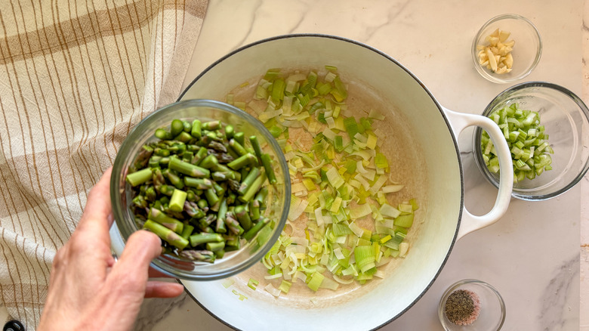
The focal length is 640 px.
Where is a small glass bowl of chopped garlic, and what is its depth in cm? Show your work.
Pixel: (507, 48)
Edges: (479, 72), (533, 25)
Size in pixels = sqrt((533 - 479)^2 + (72 - 25)^2) = 72 px
True size: about 7.5 cm
Depth = focal length * true size / size in pixels = 640 * 7.5 / 72 = 66.7 cm
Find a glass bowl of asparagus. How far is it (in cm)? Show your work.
Pixel: (202, 187)
Edges: (140, 122), (264, 254)
Size in pixels = sqrt((264 - 140)^2 + (254 - 122)^2) = 181 px
True size: about 14.7 cm
Depth = focal length * true size / size in pixels = 640 * 14.7 / 181 = 52.0 cm
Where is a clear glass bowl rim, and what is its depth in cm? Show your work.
Pixel: (131, 229)
Edges: (133, 128), (263, 255)
Size in pixels = sqrt((263 - 133)^2 + (255 - 128)^2) = 182 px
True size: about 14.9 cm
Depth = focal length * true size / size in pixels = 640 * 14.9 / 182 = 52.4 cm
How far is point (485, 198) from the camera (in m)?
0.656
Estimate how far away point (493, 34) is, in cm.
65.5
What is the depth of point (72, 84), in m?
0.636
